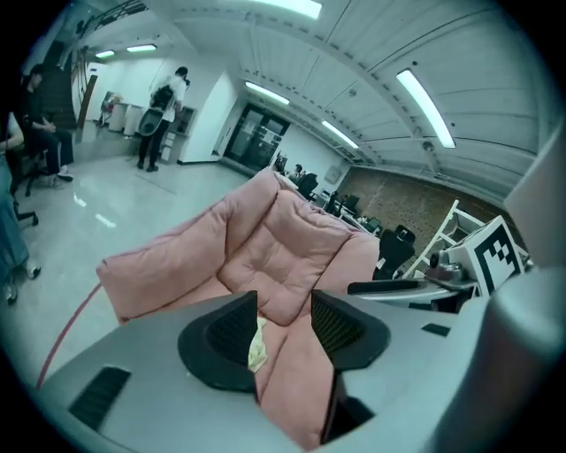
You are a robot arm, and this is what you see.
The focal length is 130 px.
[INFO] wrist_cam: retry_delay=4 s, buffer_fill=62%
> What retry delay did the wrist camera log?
4 s
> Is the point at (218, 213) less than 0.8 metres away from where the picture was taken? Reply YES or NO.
YES.
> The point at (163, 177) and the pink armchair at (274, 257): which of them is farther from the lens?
The more distant is the point at (163, 177).
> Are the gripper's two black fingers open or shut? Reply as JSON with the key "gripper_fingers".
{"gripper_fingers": "open"}
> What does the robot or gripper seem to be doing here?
Reaching toward a crumpled, pale yellow item
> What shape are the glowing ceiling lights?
Long, narrow rectangles
